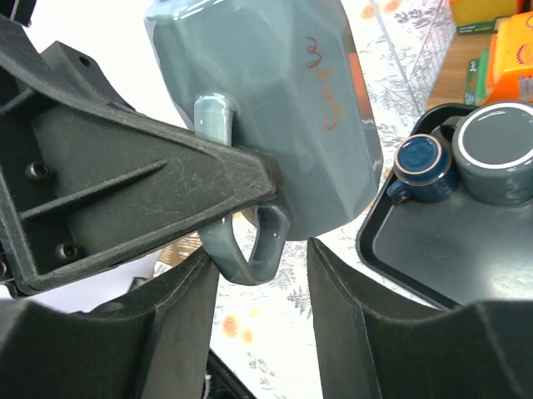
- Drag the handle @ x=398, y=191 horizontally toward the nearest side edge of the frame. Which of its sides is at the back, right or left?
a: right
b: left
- b
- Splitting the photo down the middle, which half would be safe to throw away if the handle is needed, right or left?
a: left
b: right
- a
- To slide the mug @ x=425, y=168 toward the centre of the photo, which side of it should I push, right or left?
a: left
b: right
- b
